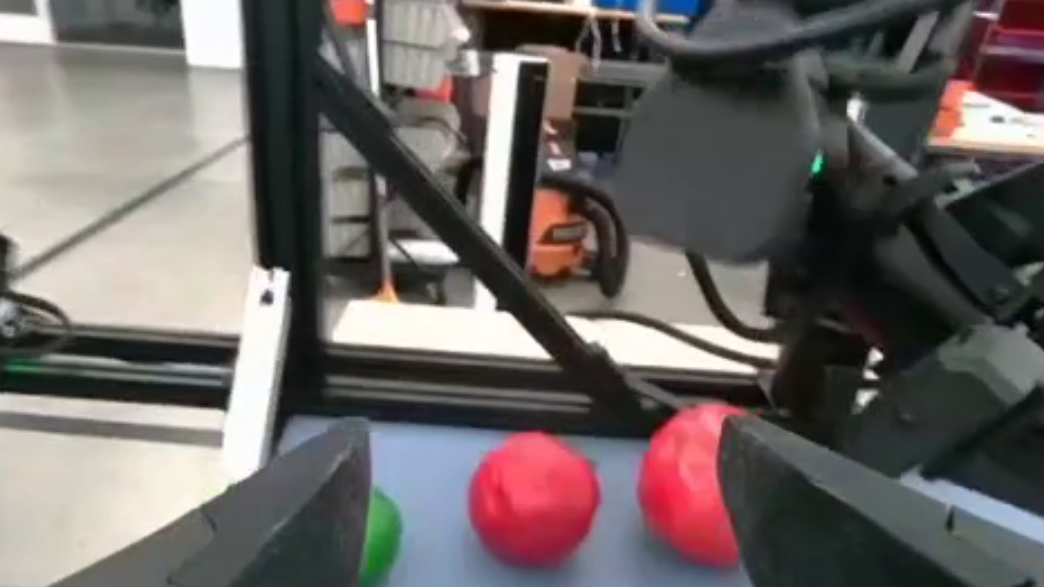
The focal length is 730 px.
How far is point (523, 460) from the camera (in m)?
0.362
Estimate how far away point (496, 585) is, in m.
0.369
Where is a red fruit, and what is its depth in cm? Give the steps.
Pixel: (532, 482)
Endpoints: (497, 554), (568, 447)
Size in the image = sqrt((568 - 497)^2 + (554 - 447)^2) = 128 px
Actual size ≈ 6.3 cm
Distance from the camera = focal length * actual size / size in the image = 730 * 6.3 / 128 = 35.9 cm
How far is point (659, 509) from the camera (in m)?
0.371
